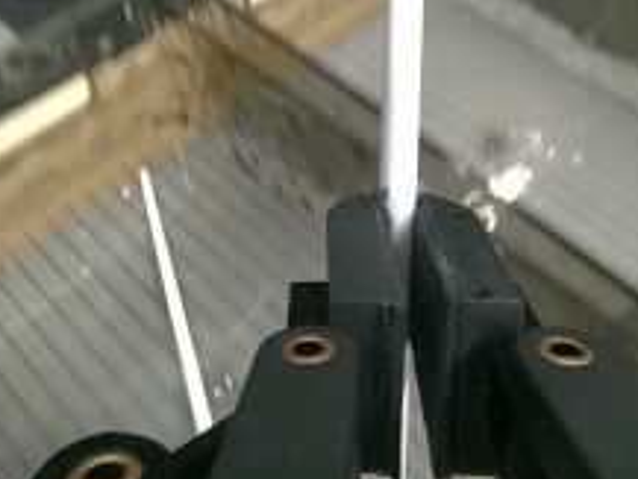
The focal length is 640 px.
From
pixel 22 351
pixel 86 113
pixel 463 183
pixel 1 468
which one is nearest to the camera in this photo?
pixel 463 183

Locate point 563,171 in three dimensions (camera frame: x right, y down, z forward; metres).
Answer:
(0.116, -0.032, 0.298)

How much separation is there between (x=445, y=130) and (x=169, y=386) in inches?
6.94

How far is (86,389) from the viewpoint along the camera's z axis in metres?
0.25

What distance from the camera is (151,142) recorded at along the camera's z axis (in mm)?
306

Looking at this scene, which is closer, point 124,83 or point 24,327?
point 24,327

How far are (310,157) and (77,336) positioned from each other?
4.60 inches

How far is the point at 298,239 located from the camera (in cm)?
27.9

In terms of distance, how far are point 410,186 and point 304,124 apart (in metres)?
0.15

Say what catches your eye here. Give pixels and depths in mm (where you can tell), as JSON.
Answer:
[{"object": "held chopstick", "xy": [401, 77]}, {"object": "leaning chopstick", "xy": [171, 298], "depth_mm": 265}]

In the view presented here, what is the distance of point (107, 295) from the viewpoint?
10.50 inches

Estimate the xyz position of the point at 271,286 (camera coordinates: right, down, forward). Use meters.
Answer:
(-0.019, 0.019, 0.267)

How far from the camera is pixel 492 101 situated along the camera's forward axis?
32.2cm

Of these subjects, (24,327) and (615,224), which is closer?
(24,327)

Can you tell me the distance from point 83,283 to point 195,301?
49 millimetres

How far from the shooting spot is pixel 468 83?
1.080 ft

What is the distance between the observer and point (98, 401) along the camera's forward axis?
0.803ft

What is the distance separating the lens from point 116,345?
256 mm
